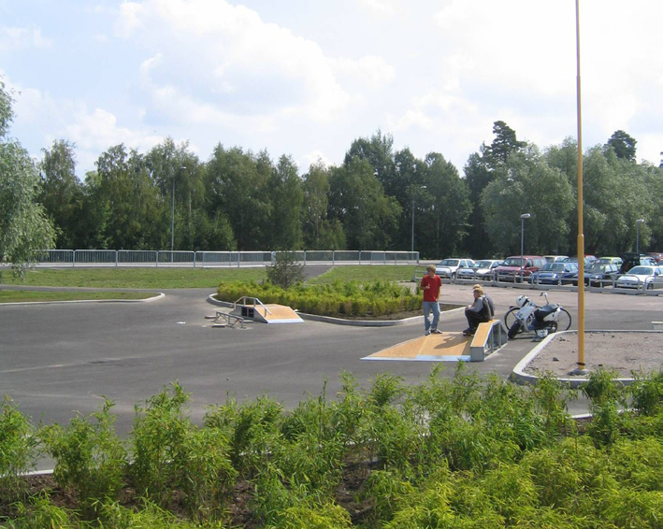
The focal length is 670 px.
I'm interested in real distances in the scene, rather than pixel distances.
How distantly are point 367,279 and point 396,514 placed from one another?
4149 cm

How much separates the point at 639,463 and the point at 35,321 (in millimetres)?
17772

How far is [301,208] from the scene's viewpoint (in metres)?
76.9

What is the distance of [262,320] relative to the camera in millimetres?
19906

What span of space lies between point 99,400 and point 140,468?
4.65 meters

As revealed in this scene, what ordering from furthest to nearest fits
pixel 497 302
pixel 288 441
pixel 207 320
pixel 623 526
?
pixel 497 302 → pixel 207 320 → pixel 288 441 → pixel 623 526

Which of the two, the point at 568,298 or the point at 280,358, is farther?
the point at 568,298

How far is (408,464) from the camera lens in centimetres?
538

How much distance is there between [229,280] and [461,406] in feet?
111

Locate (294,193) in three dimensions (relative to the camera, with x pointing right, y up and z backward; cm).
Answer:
(-416, 796, -7456)

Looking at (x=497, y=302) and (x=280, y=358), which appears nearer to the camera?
(x=280, y=358)

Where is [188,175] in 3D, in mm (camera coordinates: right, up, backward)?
(-14772, 9220, -69188)

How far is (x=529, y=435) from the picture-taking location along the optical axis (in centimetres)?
616

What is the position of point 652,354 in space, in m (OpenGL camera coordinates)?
(6.45, -1.81, -13.48)

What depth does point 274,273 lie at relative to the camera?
90.7 feet

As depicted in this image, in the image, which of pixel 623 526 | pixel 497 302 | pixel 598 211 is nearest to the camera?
pixel 623 526

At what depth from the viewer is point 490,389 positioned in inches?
286

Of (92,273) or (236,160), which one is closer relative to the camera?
(92,273)

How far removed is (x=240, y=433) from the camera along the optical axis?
19.0ft

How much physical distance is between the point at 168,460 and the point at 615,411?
4.43 metres

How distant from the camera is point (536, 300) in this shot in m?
28.7

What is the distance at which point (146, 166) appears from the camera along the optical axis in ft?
226

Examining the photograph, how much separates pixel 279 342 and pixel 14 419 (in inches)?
406
